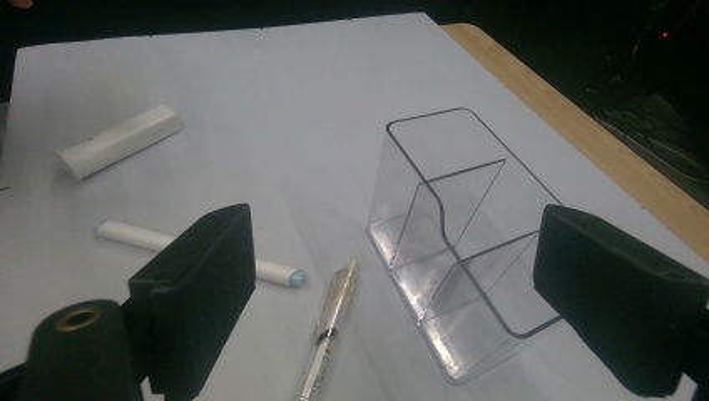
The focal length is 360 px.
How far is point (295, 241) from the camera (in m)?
0.27
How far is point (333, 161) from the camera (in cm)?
32.7
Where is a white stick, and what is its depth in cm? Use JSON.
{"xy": [139, 238], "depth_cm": 24.3}
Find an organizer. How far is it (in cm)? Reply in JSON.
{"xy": [462, 197], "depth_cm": 22.7}
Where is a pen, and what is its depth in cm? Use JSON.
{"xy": [345, 274], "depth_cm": 25.1}
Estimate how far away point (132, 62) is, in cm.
38.0
